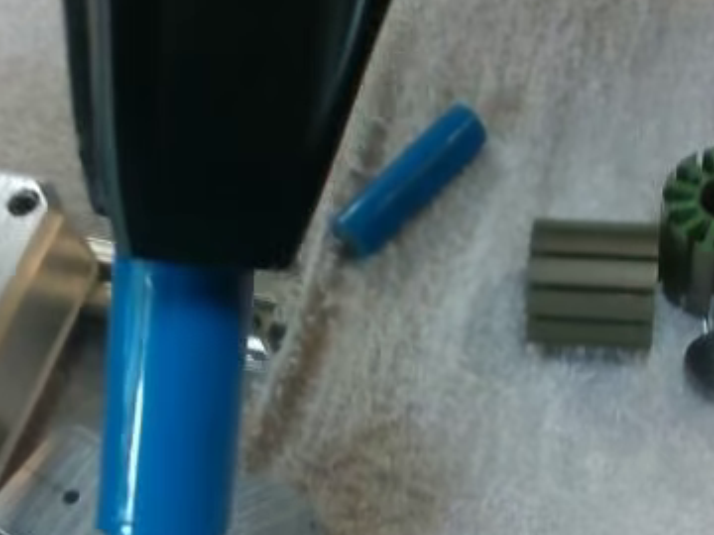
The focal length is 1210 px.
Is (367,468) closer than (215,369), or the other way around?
(215,369)

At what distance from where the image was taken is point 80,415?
1.351 feet

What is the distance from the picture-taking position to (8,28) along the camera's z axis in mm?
515

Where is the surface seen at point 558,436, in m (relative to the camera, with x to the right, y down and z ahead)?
(0.064, 0.054, 0.377)

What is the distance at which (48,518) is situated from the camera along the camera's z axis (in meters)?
0.360

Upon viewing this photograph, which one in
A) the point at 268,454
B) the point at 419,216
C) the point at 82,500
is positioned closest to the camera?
the point at 82,500

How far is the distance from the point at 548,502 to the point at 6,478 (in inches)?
6.82

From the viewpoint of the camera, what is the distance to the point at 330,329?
0.413m

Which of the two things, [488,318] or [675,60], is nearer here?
[488,318]

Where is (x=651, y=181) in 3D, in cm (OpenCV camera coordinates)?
(10.4, -3.1, 42.4)

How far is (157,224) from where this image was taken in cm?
13.8

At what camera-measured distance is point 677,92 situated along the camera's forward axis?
0.442m

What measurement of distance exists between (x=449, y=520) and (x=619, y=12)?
21.4cm

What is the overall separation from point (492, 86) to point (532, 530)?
0.177m

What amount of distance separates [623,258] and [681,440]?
2.39 inches

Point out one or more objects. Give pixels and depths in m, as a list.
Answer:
- ribbed block [592,284]: 0.365 m

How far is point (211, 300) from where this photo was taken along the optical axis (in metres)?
0.155

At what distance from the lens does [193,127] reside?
0.437ft
